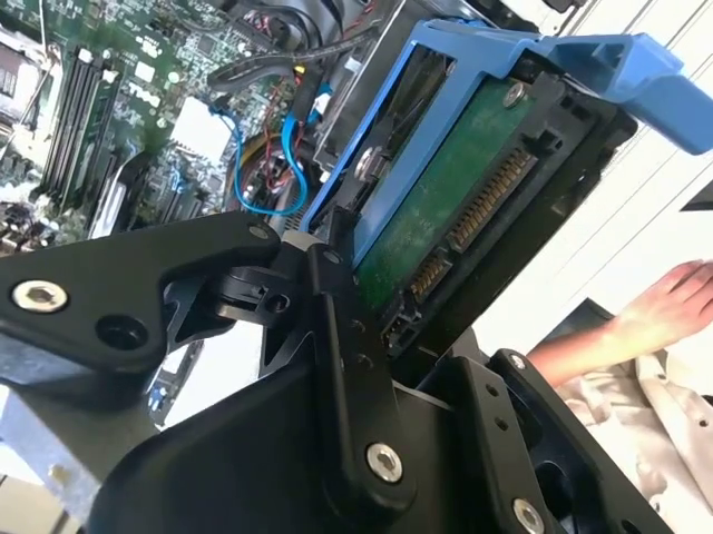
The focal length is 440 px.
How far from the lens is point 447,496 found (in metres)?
0.075

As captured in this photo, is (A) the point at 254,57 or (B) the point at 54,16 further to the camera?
(B) the point at 54,16

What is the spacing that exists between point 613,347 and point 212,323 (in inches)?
26.75

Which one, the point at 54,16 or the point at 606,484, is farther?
the point at 54,16

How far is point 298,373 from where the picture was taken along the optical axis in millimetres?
83

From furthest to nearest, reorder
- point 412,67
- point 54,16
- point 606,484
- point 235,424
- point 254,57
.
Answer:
point 54,16 → point 254,57 → point 412,67 → point 606,484 → point 235,424

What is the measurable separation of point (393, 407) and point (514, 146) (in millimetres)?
59

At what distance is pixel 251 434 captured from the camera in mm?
67

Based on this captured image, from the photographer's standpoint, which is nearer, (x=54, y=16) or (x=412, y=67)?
(x=412, y=67)

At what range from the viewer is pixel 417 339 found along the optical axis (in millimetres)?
112

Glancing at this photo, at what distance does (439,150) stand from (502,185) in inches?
1.17

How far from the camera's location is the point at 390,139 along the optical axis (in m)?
0.158

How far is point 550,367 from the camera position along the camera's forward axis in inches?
26.40

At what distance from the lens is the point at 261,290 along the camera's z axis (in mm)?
105

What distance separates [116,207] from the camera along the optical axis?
1.155 feet

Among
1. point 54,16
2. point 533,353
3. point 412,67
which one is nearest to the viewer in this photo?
point 412,67

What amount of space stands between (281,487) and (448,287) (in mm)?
60

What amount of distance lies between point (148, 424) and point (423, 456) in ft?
0.155

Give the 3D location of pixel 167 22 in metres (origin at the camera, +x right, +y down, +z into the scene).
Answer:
(-0.148, -0.192, 0.346)

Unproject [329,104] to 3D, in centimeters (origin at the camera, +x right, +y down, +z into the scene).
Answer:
(-1.9, -11.6, 31.7)

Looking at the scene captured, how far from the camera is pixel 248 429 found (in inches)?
2.66

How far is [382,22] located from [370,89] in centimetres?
4.5

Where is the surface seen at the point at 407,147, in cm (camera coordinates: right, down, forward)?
(1.6, -3.6, 13.6)
